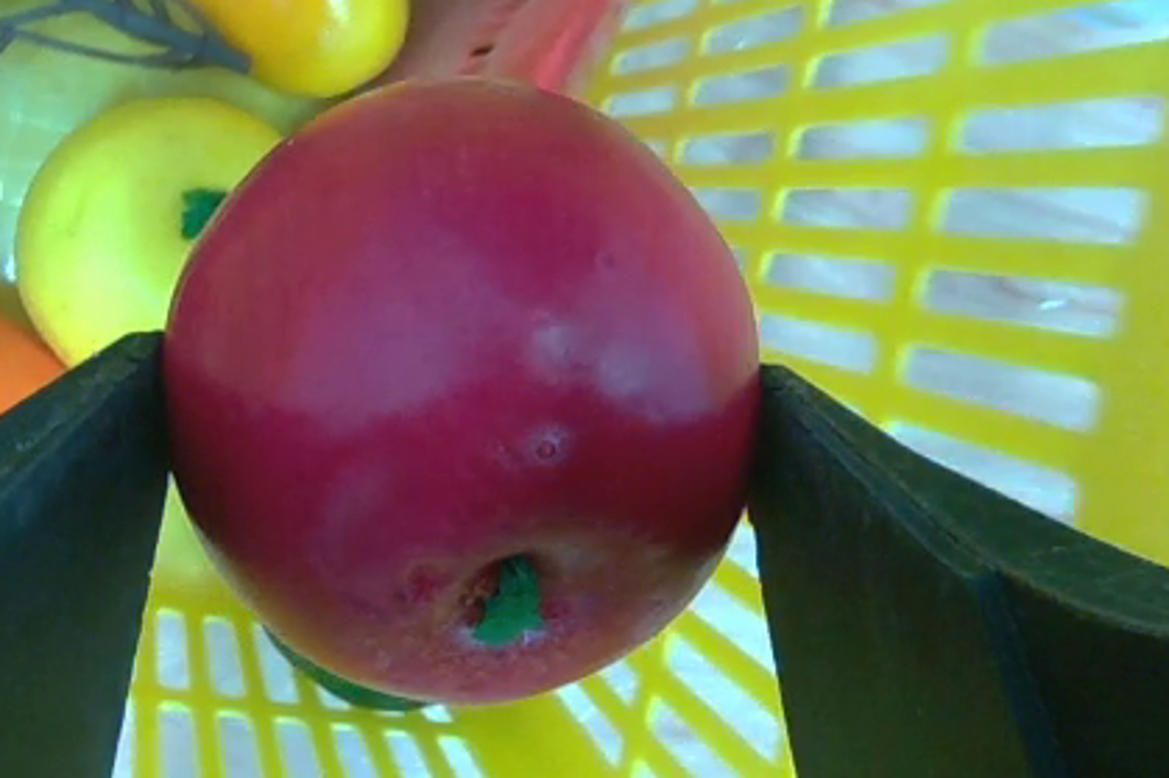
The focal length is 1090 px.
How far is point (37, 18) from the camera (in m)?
0.278
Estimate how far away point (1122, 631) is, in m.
0.061
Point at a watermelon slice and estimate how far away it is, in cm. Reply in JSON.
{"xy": [534, 15], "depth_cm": 28.1}
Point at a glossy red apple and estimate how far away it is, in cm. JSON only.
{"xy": [464, 341], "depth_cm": 11.1}
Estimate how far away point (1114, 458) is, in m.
0.159
